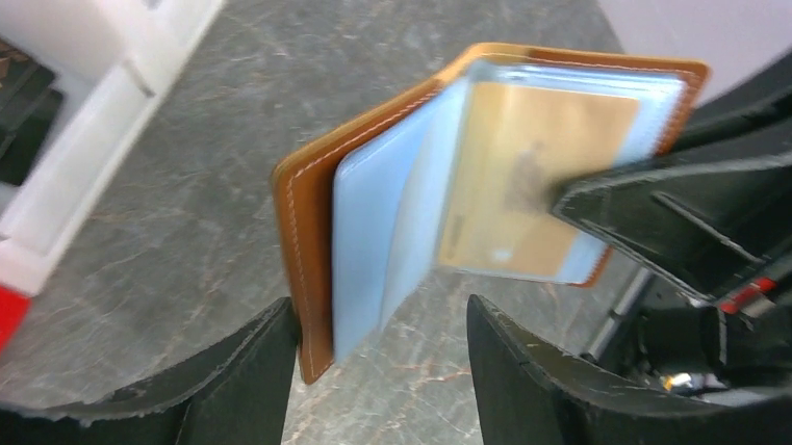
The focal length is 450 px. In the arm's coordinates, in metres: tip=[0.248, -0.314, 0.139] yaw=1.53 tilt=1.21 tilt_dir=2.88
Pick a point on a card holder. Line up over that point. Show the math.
Card holder: at (359, 255)
Spot straight below the gripper: (376, 308)
Error right in the image ≈ -0.018 m
Error up in the image ≈ 0.011 m
Image right, in the arm's axes = (cos(yaw), sin(yaw)) = (cos(1.53), sin(1.53)) = (0.041, 0.999)
Image up, in the arm's axes = (-sin(yaw), cos(yaw)) = (-0.999, 0.041)
Move = error right × image right + error up × image up = -0.018 × (0.041, 0.999) + 0.011 × (-0.999, 0.041) = (-0.012, -0.018) m
New position = tip + move = (0.248, -0.314) + (-0.012, -0.018) = (0.236, -0.332) m
Distance to move = √((-0.012)² + (-0.018)²) = 0.022 m
Lined up before the move (within 0.02 m)? 0.022 ≥ 0.02, so no
